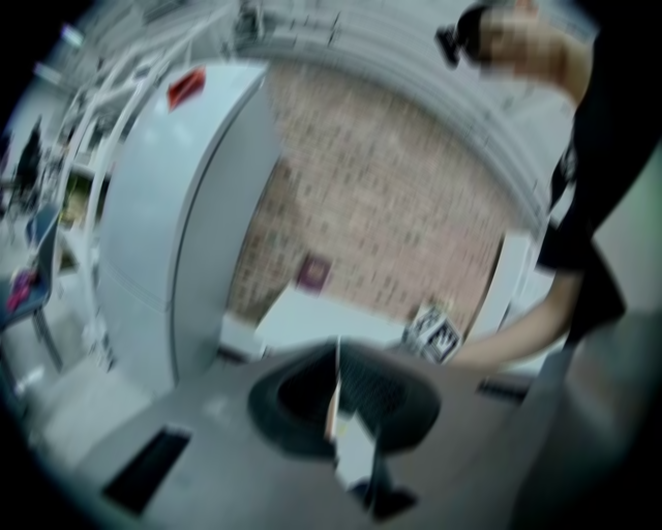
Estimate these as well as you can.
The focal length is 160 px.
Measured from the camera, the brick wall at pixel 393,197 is 98 centimetres away.
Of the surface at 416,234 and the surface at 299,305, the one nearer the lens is the surface at 299,305.
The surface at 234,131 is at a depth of 36 centimetres.
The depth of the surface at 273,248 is 94 centimetres.
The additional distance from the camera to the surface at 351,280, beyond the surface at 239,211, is 36 centimetres.
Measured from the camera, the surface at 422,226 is 104 centimetres away.
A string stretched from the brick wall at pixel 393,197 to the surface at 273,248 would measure 86 centimetres.
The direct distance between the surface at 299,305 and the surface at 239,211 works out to 54 centimetres.
